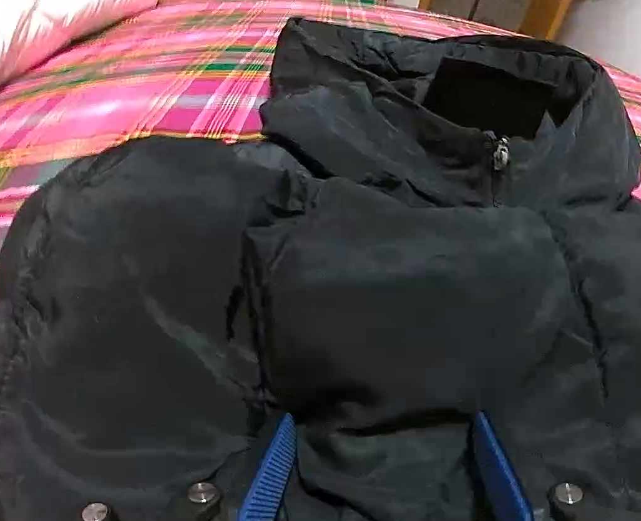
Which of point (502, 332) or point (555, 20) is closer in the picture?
point (502, 332)

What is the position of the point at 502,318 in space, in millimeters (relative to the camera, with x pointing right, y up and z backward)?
(59, -18, -112)

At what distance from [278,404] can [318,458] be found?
0.81 inches

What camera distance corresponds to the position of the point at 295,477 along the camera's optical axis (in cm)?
9.8

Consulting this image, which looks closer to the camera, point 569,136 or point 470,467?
point 470,467

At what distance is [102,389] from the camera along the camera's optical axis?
0.10 metres

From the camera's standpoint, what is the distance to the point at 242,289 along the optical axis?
123 mm

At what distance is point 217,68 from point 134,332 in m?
0.38

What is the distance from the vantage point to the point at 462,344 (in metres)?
0.11

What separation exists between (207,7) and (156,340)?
0.85 meters

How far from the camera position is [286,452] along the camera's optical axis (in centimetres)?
9.5

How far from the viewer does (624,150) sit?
0.20 m

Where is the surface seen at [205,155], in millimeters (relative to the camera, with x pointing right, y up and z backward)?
(-45, 41, -139)

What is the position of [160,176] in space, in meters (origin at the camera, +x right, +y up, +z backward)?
(-0.058, 0.031, -0.126)

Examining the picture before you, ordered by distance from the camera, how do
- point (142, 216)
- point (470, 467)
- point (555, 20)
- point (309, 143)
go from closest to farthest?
point (470, 467) < point (142, 216) < point (309, 143) < point (555, 20)

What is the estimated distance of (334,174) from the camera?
189mm

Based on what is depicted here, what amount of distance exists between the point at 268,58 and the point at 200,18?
33.9 centimetres

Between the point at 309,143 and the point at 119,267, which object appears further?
the point at 309,143

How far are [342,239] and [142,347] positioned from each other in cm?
7.1

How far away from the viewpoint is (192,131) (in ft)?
0.93

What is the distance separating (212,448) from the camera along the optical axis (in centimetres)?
9.9

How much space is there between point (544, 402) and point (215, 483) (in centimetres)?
11.0

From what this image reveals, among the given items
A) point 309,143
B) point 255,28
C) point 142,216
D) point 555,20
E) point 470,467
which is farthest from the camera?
point 555,20
